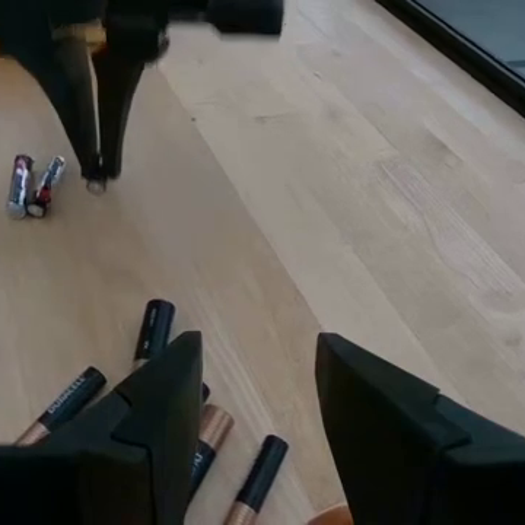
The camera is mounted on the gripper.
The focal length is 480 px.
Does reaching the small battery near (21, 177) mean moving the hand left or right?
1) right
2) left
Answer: 2
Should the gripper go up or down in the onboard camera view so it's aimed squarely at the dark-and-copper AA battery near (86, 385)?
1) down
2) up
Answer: 1
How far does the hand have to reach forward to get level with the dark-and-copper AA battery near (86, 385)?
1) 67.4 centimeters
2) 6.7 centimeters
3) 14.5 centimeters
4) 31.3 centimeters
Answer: 2
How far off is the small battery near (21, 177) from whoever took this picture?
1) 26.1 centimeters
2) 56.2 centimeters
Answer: 1
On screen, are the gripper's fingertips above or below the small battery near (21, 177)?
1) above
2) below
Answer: 2
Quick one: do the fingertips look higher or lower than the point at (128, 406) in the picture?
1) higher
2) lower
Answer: 1
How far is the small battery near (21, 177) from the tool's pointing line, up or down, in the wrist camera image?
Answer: up: 1.1 centimeters
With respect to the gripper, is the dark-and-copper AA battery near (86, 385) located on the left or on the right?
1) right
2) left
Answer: 2
